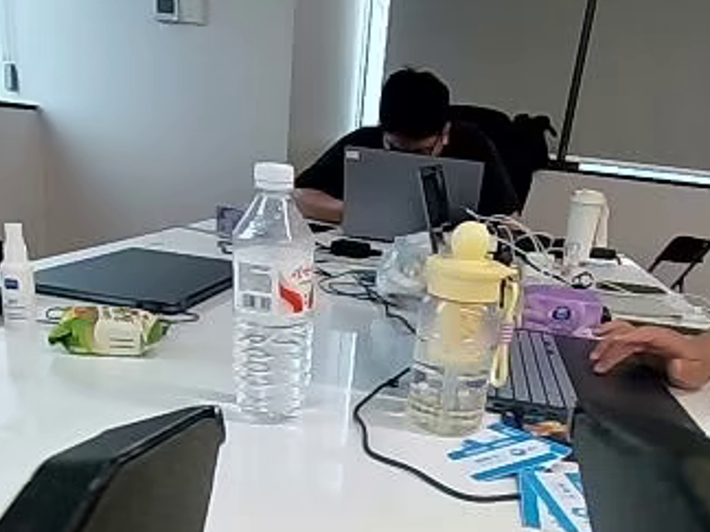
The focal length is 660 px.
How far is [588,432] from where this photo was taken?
90mm

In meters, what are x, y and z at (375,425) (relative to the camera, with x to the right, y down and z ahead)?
(0.019, 0.151, 0.614)

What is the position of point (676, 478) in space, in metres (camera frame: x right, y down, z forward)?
(0.034, 0.022, 0.065)

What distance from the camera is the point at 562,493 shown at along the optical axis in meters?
0.512

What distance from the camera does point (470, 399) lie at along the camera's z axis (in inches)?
22.94

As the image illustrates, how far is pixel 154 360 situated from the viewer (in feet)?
2.408

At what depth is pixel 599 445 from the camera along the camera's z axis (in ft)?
0.281

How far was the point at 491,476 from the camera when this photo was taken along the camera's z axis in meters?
0.531

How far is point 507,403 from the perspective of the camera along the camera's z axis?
67.0 cm

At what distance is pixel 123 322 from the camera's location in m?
0.728

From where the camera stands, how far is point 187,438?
88 mm

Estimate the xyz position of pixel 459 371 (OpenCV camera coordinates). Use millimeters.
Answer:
(92, 93, 579)
